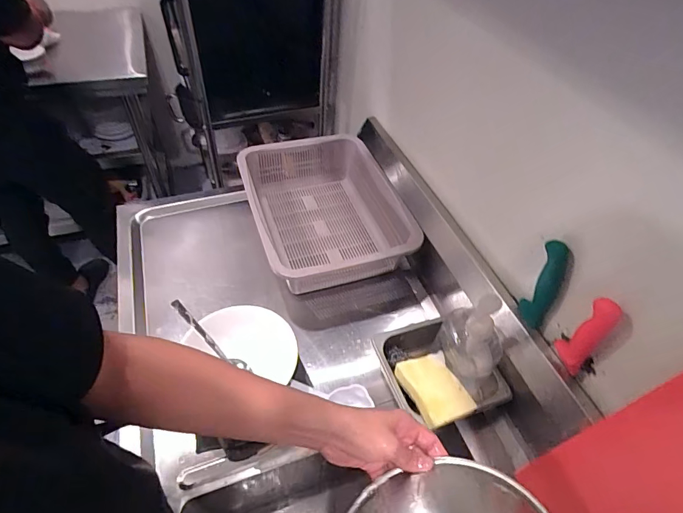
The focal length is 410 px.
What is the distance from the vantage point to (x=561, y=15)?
98.5 cm

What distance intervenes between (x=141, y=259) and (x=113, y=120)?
93.3 centimetres

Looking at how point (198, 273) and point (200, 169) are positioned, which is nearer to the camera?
point (198, 273)

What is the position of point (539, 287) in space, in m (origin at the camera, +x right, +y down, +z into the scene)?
(0.271, 0.043, 0.562)

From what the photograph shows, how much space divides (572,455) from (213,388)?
1.413 ft

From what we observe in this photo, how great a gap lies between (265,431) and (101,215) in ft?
4.43

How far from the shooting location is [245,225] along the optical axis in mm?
825

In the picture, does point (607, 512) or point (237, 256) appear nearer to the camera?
point (607, 512)

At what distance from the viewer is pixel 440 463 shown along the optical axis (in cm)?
41.3

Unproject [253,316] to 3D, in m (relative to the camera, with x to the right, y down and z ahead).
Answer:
(-0.140, 0.096, 0.652)

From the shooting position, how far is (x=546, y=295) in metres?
0.56

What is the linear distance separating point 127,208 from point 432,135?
785 mm

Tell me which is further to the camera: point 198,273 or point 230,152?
point 230,152

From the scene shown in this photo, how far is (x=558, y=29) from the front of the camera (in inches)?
39.78

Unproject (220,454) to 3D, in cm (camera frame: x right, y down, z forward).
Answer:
(-16.8, 27.7, 57.4)

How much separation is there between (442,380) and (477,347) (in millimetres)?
69

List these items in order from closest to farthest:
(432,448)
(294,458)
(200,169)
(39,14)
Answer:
1. (432,448)
2. (294,458)
3. (39,14)
4. (200,169)

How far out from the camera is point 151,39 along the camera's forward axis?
160.0cm

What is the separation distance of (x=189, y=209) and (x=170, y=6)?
20.24 inches

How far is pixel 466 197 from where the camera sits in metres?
1.18

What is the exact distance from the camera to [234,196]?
36.09 inches

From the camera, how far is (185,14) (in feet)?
3.12

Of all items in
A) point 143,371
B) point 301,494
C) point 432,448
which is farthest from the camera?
point 301,494
